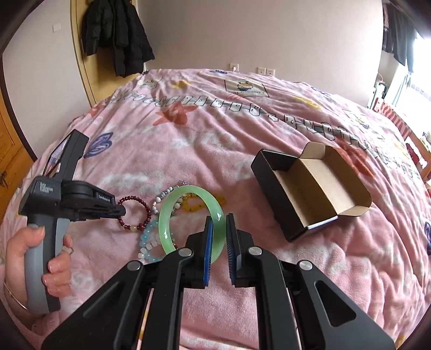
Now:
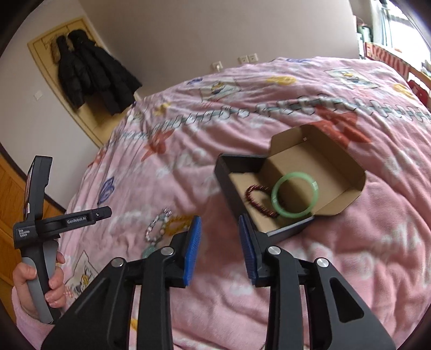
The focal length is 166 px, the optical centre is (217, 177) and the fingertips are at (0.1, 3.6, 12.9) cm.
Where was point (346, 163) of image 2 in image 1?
[355, 186]
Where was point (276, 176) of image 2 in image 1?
[307, 178]
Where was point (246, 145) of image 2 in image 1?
[279, 145]
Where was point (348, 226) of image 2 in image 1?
[358, 234]
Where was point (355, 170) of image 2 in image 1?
[362, 193]
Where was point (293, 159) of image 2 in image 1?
[317, 169]
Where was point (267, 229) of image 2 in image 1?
[304, 223]
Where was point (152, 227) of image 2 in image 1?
[161, 198]
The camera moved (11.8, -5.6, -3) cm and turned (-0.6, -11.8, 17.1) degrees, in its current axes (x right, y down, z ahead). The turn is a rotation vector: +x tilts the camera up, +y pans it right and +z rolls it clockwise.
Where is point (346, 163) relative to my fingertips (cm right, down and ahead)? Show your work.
Match in image 1: (355, 186)
Lens distortion: too large to triangulate
Depth by eye ≈ 21.1 cm
Right of the camera ≈ 21.1 cm
Down from the camera ≈ -2.3 cm
Offset = (right, down, depth) - fingertips = (21.1, -2.3, 21.1) - (0.1, 3.6, 12.9) = (21.0, -5.9, 8.2) cm
Between the fingers? no
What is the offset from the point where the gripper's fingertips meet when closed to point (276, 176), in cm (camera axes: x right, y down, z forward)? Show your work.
Match in image 1: (307, 178)
Lens distortion: too large to triangulate
Depth by eye ≈ 27.0 cm
Right of the camera ≈ 10.1 cm
Down from the camera ≈ -0.2 cm
Offset = (right, down, depth) - fingertips = (10.1, -0.2, 27.0) - (0.1, 3.6, 12.9) = (10.0, -3.8, 14.1) cm
Between the fingers? no
